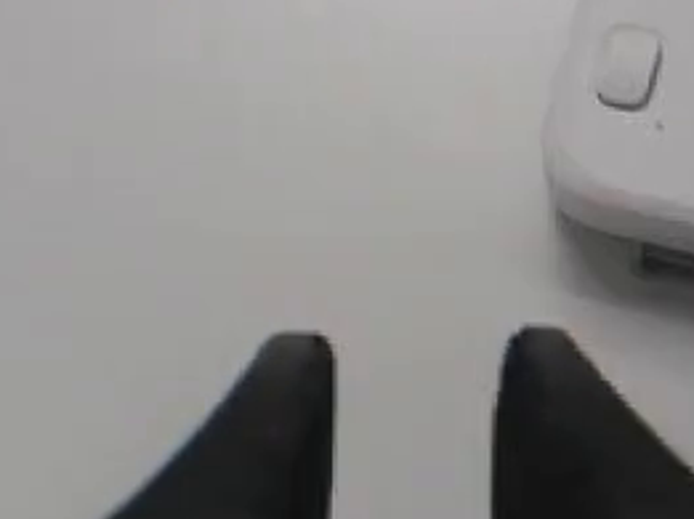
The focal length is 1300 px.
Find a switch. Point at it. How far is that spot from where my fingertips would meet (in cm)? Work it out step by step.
Where the fingertips would meet: pixel (425, 479), depth ≈ 12.0 cm
Switch: pixel (628, 67), depth ≈ 29.3 cm
Forward = object depth - fingertip depth = 29.3 - 12.0 = 17.3 cm
Right of the fingertips ≈ 4.8 cm
Down from the fingertips ≈ -4.6 cm
Distance = √(forward² + right² + down²) = √(17.3² + 4.8² + (-4.6)²) = 18.5 cm
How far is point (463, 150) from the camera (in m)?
0.322
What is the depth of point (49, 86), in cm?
35.1
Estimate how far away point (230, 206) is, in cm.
32.8
